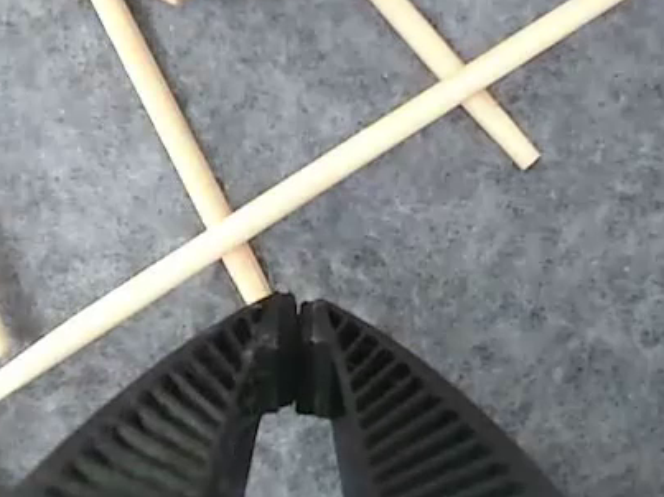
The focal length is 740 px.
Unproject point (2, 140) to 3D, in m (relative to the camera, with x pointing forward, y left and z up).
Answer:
(0.146, 0.064, 0.021)

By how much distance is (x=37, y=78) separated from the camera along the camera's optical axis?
146 mm

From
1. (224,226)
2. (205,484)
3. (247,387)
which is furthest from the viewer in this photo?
(224,226)

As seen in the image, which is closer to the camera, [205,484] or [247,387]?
[205,484]

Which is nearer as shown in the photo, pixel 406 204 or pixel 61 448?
pixel 61 448

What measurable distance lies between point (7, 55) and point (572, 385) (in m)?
0.126

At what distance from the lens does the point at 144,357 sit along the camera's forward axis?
14.2 centimetres

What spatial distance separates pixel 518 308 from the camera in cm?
13.9

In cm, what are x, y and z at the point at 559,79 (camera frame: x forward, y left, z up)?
(14.1, -4.4, 3.3)

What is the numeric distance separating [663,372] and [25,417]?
0.386ft

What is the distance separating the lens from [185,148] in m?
0.140

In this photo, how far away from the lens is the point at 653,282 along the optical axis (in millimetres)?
138

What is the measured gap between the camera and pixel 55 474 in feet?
0.293

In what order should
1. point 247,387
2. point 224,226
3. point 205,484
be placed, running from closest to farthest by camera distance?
point 205,484 < point 247,387 < point 224,226

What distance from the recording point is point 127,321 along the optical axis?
0.142m

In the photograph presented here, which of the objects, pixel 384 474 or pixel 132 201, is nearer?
pixel 384 474

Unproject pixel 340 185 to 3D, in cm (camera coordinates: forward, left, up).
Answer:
(14.2, -0.2, 1.2)

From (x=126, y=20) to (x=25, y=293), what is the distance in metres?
0.056

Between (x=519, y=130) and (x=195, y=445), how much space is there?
3.32 inches

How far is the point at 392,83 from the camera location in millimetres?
143

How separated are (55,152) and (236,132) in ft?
0.115

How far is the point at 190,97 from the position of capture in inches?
5.69

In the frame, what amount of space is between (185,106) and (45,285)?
43 millimetres
